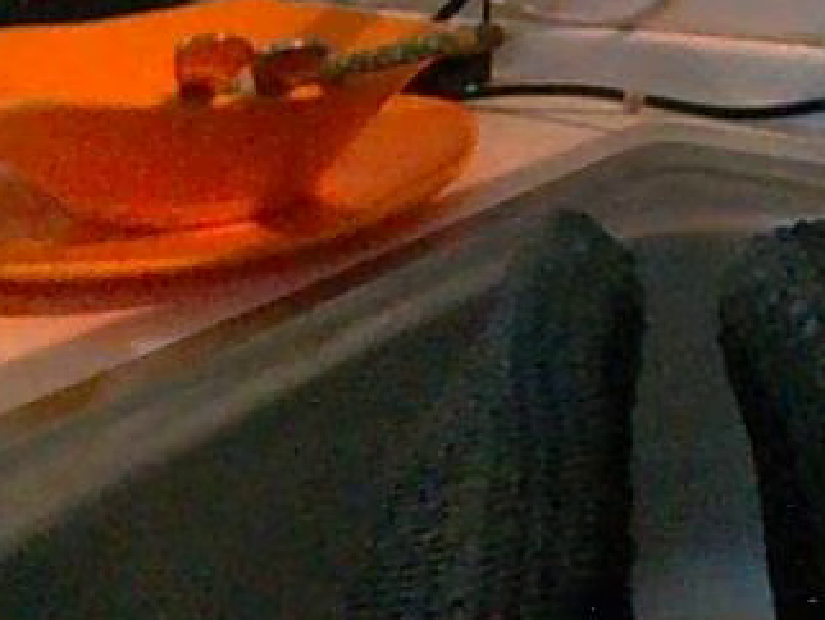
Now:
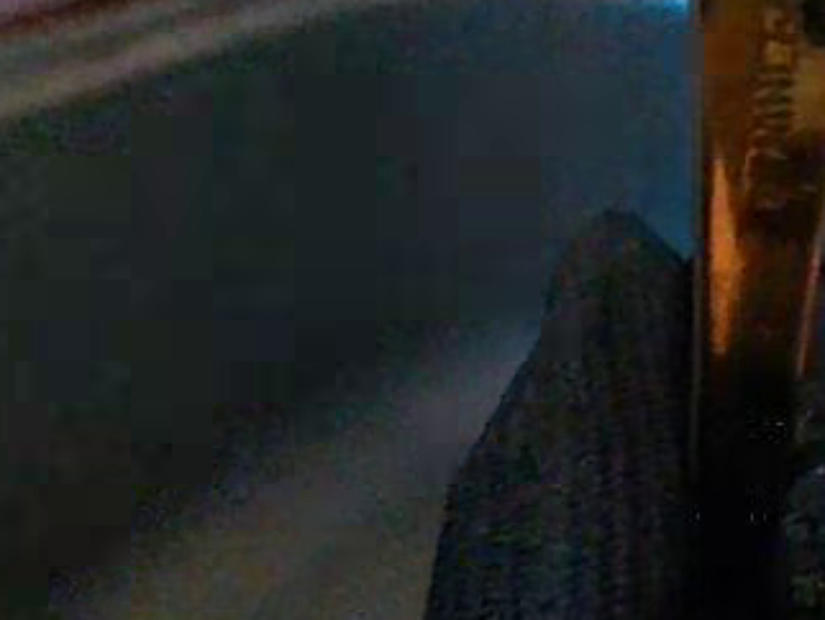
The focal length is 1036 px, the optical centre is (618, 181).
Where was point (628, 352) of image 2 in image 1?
on the gripper
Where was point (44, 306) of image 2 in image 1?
[295, 567]
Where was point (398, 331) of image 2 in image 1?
hidden
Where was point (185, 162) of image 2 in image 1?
[403, 423]
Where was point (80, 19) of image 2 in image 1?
[308, 304]
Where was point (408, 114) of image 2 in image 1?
hidden
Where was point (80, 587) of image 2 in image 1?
out of view
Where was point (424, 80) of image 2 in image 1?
hidden
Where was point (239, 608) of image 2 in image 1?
out of view
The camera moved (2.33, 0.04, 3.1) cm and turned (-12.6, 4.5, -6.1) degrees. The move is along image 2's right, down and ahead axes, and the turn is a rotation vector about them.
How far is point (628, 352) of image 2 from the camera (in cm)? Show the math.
Same point in image 1: it moves with the camera, so can't triangulate
Estimated depth ≈ 7.2 cm
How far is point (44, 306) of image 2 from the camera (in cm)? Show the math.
Same point in image 1: (295, 567)
Lens distortion: small
Corrected for the turn = (295, 567) rotated by (12.6, -4.5, 6.1) degrees = (196, 292)
Parallax in x = 196 - 44 = 152 px
Pixels from centre = 196 - 618 = -422 px
Depth = (focal length * move right - pixels from centre * move ahead) / parallax = (1036 * 2.33 - (-422) * 3.1) / 152 = (2413.88 - (-1308.2)) / 152 = 3722.08 / 152 = 24.5 cm
